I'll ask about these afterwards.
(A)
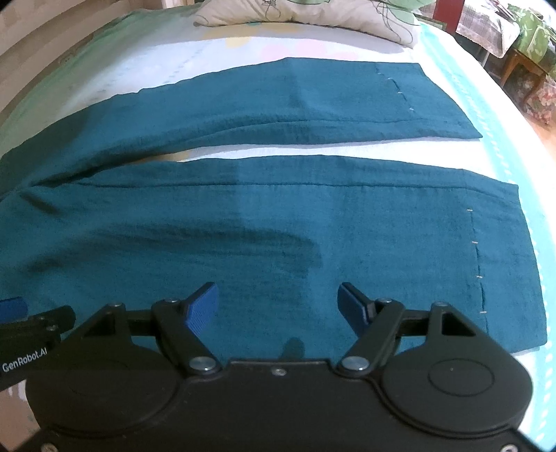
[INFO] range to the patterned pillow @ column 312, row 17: 43.9 cm
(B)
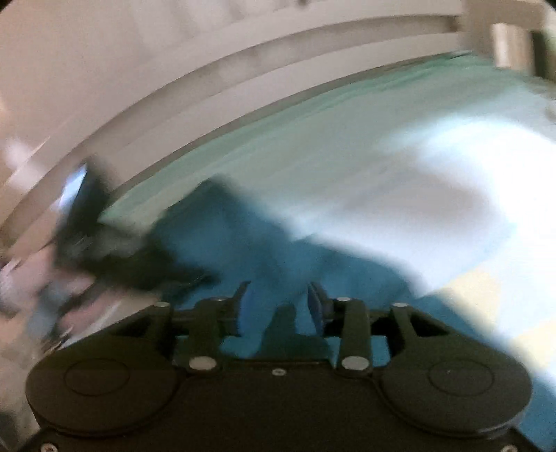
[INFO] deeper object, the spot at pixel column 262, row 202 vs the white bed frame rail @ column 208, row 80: the white bed frame rail @ column 208, row 80
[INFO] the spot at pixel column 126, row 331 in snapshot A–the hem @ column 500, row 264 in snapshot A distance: 30.2 cm
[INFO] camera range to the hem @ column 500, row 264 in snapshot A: 19.7 cm
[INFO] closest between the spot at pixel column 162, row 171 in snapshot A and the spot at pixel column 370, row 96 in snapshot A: the spot at pixel column 162, row 171 in snapshot A
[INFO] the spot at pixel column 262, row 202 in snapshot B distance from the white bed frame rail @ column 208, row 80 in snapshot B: 35.6 cm
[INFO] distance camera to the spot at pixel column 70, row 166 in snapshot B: 48.6 cm
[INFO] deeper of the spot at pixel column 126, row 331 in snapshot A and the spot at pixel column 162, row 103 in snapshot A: the spot at pixel column 162, row 103 in snapshot A
